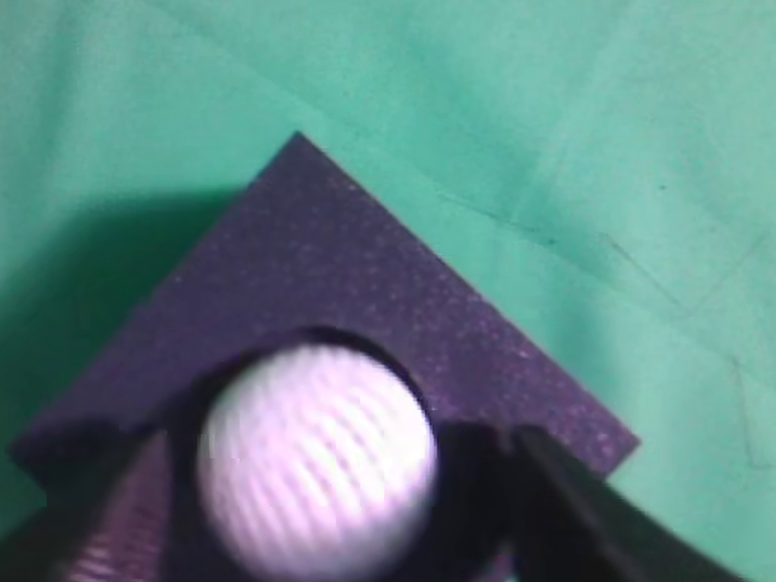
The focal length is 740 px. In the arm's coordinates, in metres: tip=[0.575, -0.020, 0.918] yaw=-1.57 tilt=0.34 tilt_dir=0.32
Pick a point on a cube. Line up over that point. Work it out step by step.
Cube: at (381, 291)
Spot straight below the gripper: (332, 417)
Offset right in the image ≈ 0.008 m
Offset up in the image ≈ 0.019 m
Image right, in the arm's axes = (cos(yaw), sin(yaw)) = (cos(-1.57), sin(-1.57)) = (0.001, -1.000)
Image up, in the arm's axes = (-sin(yaw), cos(yaw)) = (1.000, 0.001)
Move = offset right · image right + offset up · image up = 0.008 · (0.001, -1.000) + 0.019 · (1.000, 0.001) = (0.019, -0.008) m
Target = tip + move = (0.575, -0.020) + (0.019, -0.008) = (0.594, -0.028) m
Distance to move = √(0.019² + (-0.008)²) = 0.021 m
Lined up before the move (within 0.02 m)? 0.021 ≥ 0.02, so no
